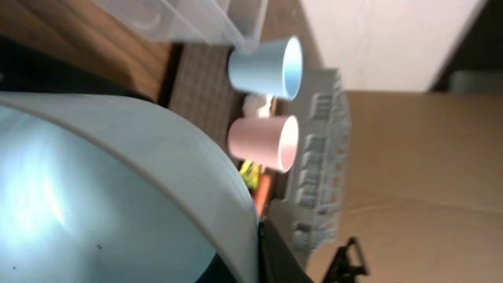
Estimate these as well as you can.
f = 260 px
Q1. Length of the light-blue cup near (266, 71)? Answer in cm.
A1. 10.3 centimetres end to end.

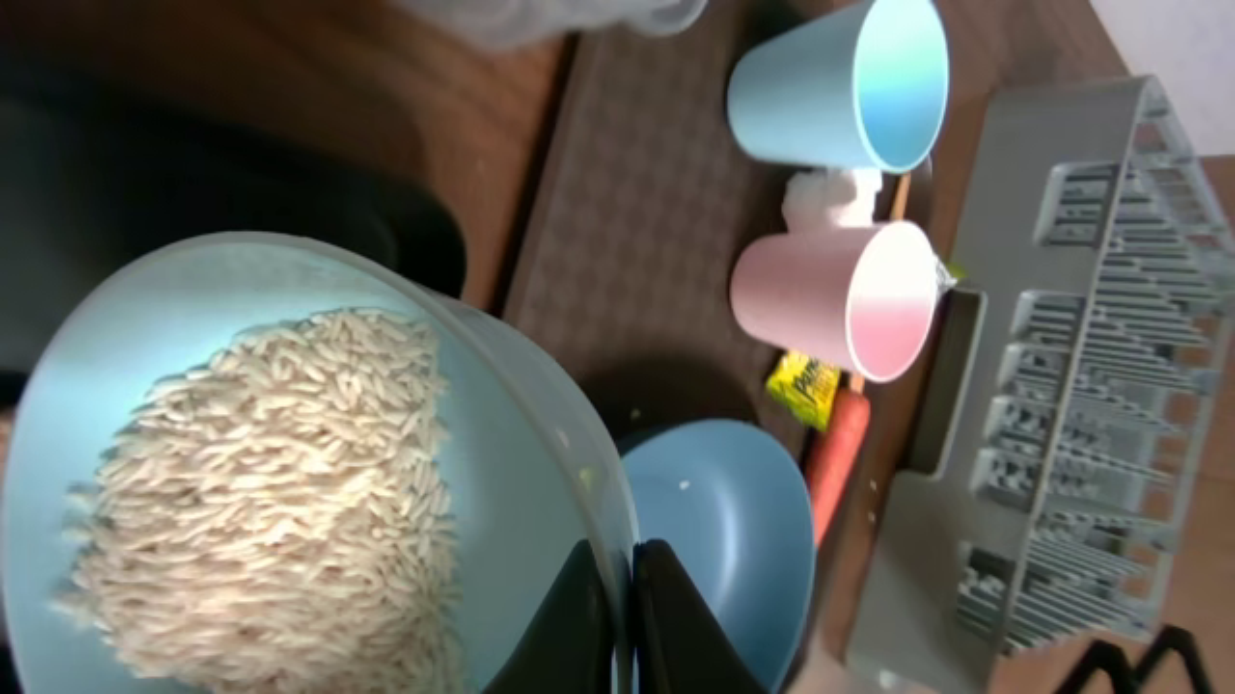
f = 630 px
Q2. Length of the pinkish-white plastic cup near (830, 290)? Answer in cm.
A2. 10.2 centimetres end to end.

